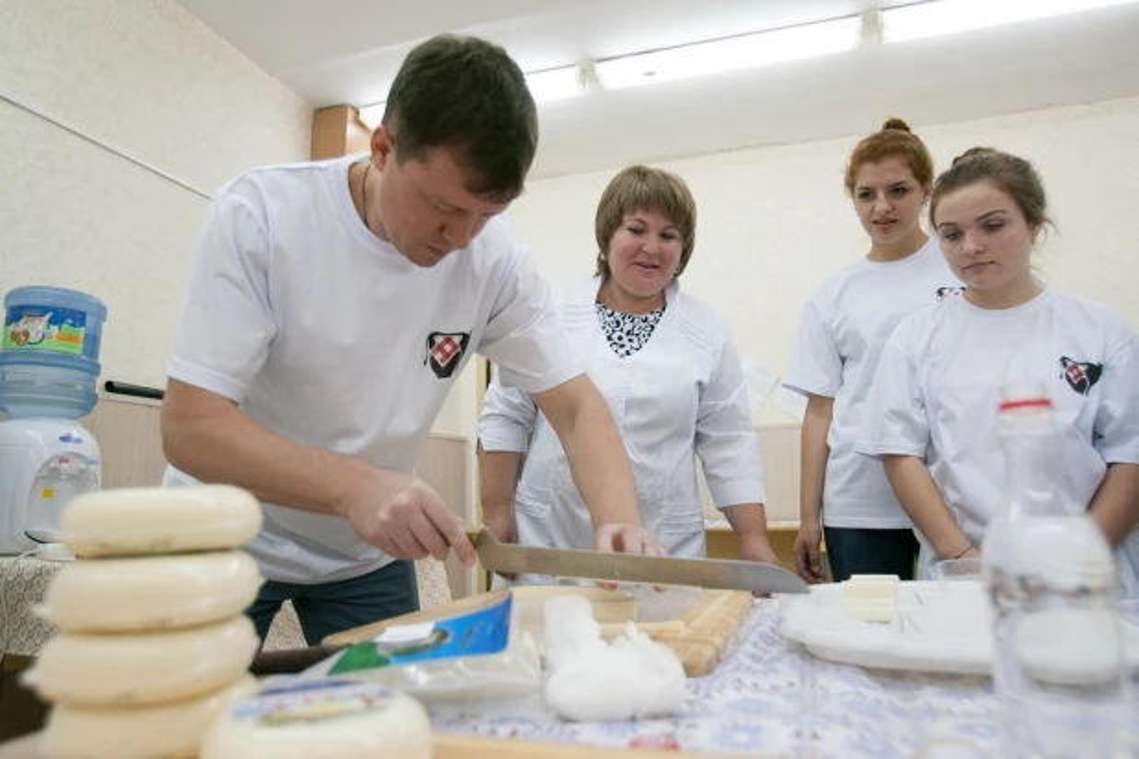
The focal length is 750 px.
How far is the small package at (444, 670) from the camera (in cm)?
62.1
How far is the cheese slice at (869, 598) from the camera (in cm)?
86.2
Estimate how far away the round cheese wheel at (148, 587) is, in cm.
50.0
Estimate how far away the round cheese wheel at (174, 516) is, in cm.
51.4
